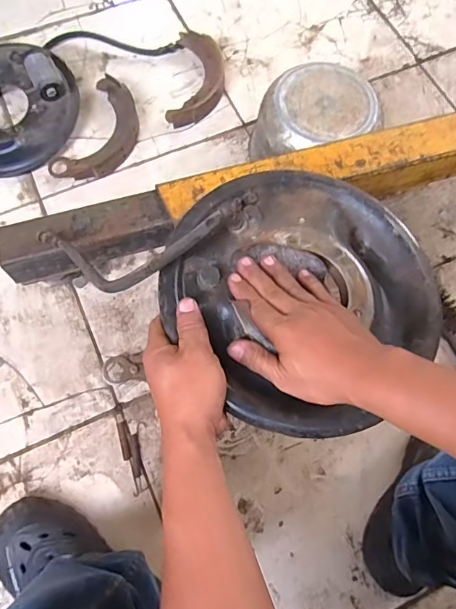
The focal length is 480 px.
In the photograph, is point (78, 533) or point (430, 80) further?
point (430, 80)

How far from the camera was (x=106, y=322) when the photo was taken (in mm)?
776

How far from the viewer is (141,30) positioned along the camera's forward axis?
3.224ft

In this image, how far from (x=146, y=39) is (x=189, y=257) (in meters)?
0.716

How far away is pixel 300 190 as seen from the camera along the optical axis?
508 mm

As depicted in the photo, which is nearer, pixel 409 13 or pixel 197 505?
pixel 197 505

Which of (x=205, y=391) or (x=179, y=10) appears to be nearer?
(x=205, y=391)

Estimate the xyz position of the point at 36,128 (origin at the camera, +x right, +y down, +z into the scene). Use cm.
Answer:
(-34.1, -31.2, 85.5)

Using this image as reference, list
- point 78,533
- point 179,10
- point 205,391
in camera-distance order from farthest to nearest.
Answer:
point 179,10, point 78,533, point 205,391

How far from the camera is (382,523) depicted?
628mm

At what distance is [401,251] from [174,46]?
723 mm

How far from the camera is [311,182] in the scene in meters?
0.510

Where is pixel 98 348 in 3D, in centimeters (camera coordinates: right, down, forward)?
(-20.5, 6.9, 76.1)

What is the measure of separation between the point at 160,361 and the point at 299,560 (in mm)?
425

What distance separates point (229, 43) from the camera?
3.220 feet

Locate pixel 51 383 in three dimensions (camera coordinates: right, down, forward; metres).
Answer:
(-0.271, 0.122, 0.739)

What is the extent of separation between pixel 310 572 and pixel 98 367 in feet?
1.384

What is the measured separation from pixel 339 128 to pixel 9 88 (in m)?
0.635

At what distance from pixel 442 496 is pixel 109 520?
435 millimetres

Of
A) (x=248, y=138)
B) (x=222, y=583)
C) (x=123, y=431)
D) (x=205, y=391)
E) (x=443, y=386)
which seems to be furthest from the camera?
(x=248, y=138)

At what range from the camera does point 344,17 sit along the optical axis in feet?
3.334

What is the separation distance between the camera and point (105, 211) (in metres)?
0.661

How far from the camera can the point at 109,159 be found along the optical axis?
0.863m
